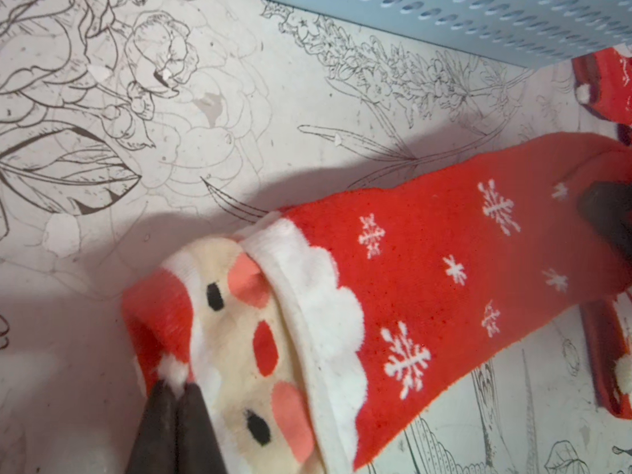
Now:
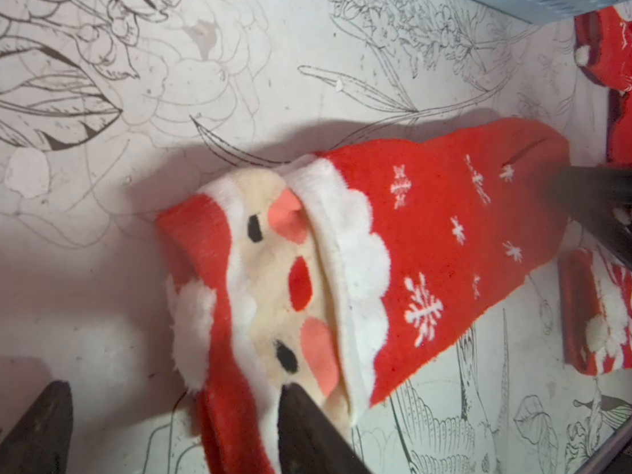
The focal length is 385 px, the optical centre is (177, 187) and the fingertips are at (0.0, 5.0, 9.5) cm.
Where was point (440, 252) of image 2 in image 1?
[427, 297]
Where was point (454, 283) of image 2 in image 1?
[447, 328]
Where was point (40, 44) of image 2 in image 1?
[71, 125]
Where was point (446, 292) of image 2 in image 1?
[436, 339]
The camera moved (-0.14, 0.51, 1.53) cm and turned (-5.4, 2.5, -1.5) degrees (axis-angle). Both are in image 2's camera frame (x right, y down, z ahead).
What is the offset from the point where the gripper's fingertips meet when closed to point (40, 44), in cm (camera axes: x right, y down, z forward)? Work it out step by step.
In image 1: (71, 125)
Lens distortion: small, but non-square pixels can throw off triangulation
Depth ~ 10.3 cm
Right of the camera ~ -3.7 cm
Down from the camera ~ -3.6 cm
From the fingertips = (right, down, depth) - fingertips = (-3.7, -3.6, 10.3) - (0.0, 5.0, 9.5) = (-3.7, -8.6, 0.8) cm
Between the fingers? no
